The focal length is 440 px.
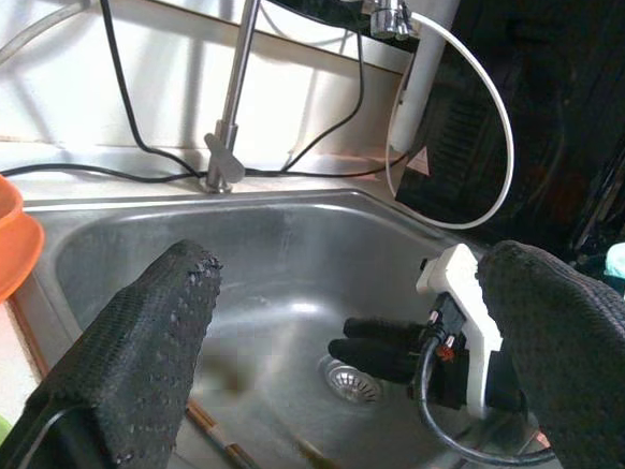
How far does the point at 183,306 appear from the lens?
7.9 centimetres

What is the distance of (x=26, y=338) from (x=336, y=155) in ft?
1.99

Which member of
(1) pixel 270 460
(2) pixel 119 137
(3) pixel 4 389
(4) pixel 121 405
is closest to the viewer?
(4) pixel 121 405

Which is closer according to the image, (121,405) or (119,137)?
(121,405)

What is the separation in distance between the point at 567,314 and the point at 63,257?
0.38m

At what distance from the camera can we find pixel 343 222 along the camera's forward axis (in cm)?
64.3

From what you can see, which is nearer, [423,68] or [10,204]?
[10,204]

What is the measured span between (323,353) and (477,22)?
1.687ft

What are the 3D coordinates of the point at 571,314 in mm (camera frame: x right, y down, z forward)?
(44, 14, 73)

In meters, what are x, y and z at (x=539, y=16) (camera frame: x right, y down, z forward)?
(0.290, -0.279, 0.552)

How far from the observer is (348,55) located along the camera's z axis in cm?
65.0

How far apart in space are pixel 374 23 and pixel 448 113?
1.013 feet

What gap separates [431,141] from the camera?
665mm

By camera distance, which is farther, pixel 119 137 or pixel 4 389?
pixel 119 137

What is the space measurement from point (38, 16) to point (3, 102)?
8.8 centimetres

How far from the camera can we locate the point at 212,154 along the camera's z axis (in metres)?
0.50

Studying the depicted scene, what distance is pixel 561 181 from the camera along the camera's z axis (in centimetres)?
55.3

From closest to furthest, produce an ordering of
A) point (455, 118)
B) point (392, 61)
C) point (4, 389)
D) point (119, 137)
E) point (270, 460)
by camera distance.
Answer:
point (4, 389)
point (270, 460)
point (119, 137)
point (455, 118)
point (392, 61)

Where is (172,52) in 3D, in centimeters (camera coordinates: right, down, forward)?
(-16.4, -21.3, 50.1)

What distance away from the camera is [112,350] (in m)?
0.06

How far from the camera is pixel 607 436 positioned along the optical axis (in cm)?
6.5

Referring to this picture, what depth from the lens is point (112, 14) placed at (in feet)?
1.45

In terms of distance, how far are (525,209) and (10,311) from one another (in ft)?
1.89
